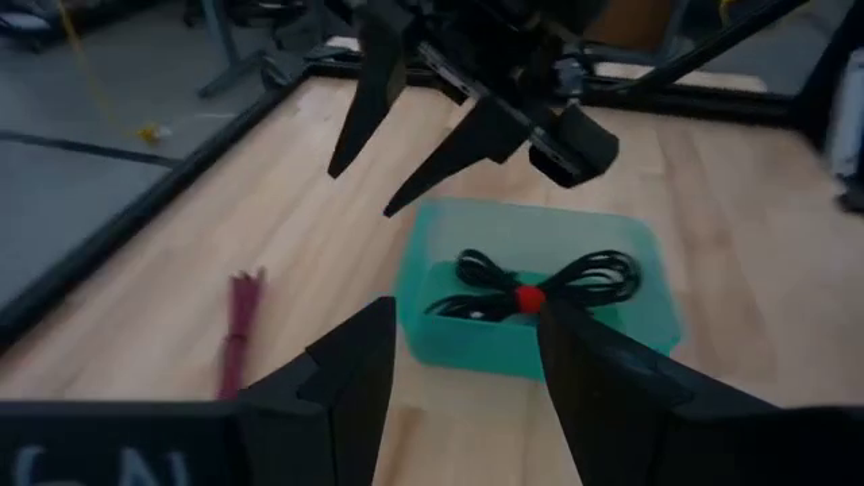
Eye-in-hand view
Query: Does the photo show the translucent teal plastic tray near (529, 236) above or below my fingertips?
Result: above
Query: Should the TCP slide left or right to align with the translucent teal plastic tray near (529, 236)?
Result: right
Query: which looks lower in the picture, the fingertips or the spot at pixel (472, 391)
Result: the spot at pixel (472, 391)
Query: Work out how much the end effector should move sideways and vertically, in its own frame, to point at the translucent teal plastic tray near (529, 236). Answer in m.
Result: 0.071 metres to the right / 0.065 metres down
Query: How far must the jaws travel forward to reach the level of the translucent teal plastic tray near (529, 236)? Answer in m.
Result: 0.264 metres
